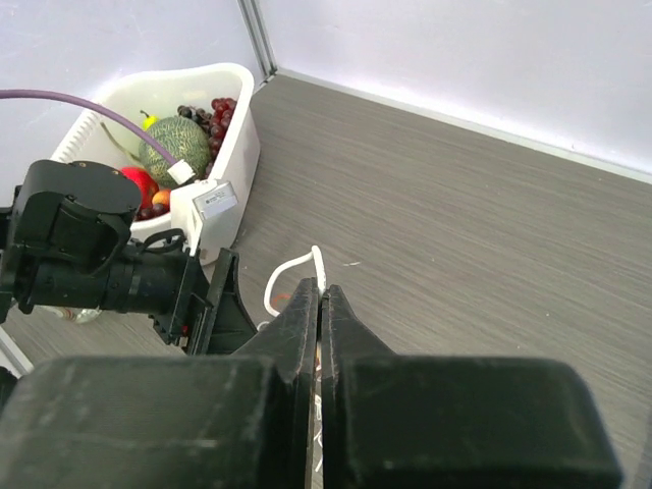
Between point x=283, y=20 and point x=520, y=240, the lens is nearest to point x=520, y=240.
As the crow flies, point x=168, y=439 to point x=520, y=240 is 583 mm.
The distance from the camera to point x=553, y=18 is 519 mm.
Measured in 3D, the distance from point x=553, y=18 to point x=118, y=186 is 566 mm.
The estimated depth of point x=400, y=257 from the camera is 561 mm.
